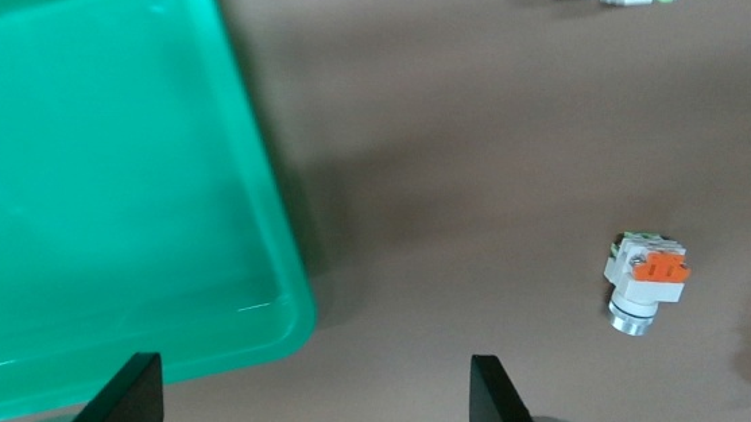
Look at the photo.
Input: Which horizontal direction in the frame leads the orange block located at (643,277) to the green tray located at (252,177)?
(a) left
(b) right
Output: (a) left
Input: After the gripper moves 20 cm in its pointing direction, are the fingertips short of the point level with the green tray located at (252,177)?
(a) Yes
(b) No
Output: (b) No
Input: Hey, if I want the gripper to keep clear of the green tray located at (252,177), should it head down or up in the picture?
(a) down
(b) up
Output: (a) down
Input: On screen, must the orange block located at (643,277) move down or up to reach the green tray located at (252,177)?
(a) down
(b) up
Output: (b) up
